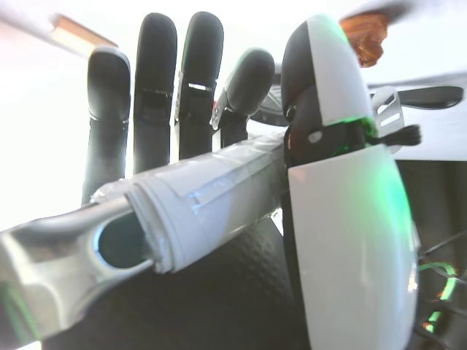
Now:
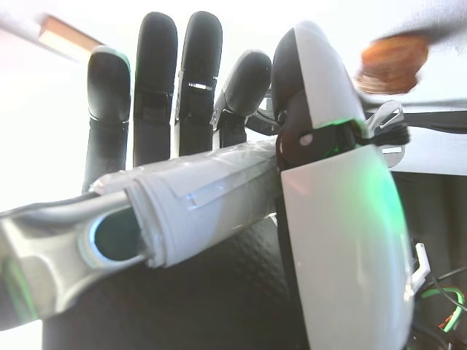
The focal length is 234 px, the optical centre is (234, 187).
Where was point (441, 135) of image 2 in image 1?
[427, 116]
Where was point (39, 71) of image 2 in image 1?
[51, 68]
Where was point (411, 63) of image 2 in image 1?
[375, 35]
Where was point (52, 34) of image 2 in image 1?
[64, 32]
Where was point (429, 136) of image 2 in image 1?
[417, 117]
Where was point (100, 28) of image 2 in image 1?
[105, 24]
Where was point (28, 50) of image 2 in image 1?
[42, 49]
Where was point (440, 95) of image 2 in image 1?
[415, 71]
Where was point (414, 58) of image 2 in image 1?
[377, 30]
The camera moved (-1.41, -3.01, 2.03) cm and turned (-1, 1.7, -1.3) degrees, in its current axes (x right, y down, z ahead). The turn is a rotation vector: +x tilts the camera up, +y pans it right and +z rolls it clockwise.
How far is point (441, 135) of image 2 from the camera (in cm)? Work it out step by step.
Match in image 1: (427, 116)
Lens distortion: too large to triangulate
Depth ≈ 29.6 cm
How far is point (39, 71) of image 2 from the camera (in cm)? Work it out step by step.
Match in image 1: (51, 68)
Lens distortion: too large to triangulate
Depth ≈ 27.9 cm
